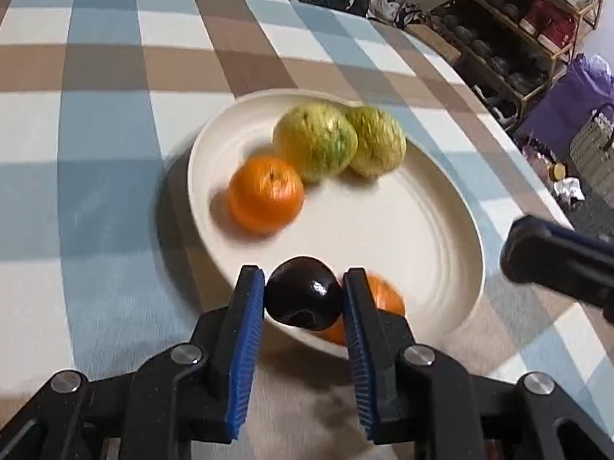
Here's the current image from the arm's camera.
Q1. Compared with the small dark plum-looking fruit @ (304, 290), does the wrinkled green-yellow round fruit @ (314, 135) need the focus ring turned more toward infinity?
A1. yes

Q2. If this were one lens of a stereo pair, which would show the larger disparity between left and right images: the wrinkled green-yellow round fruit @ (314, 135) or the small dark plum-looking fruit @ (304, 290)?
A2. the small dark plum-looking fruit

